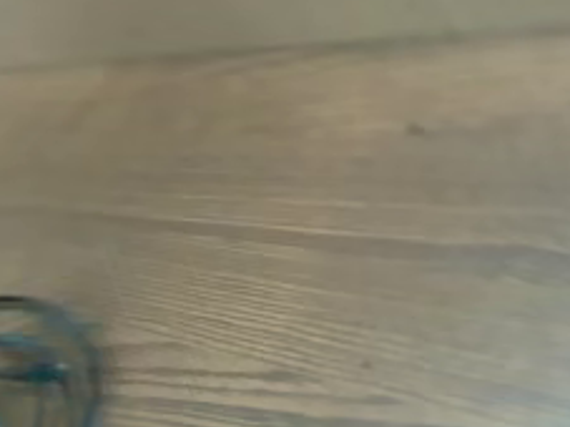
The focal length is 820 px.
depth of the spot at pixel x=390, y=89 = 58.1 centimeters
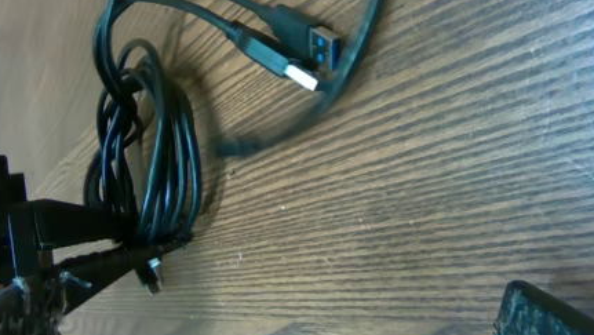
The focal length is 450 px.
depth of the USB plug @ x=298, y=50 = 17.1 centimeters
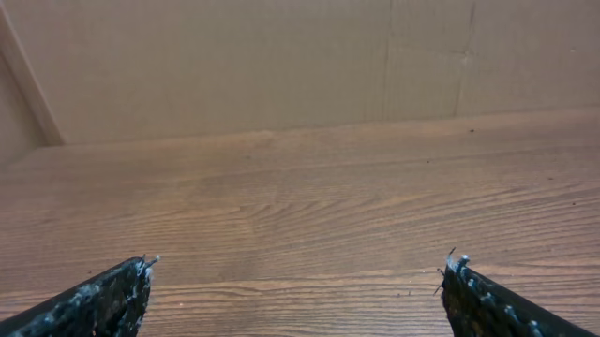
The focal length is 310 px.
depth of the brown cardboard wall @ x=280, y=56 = 55.6 centimeters
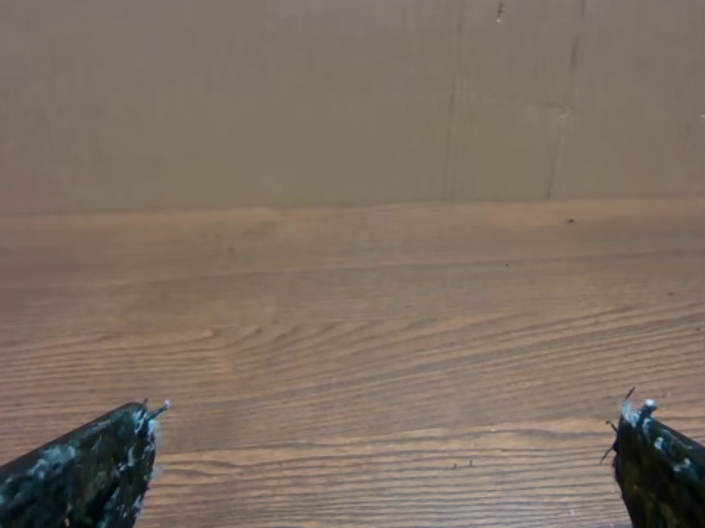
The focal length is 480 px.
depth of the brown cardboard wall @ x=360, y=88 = 56.0 centimeters
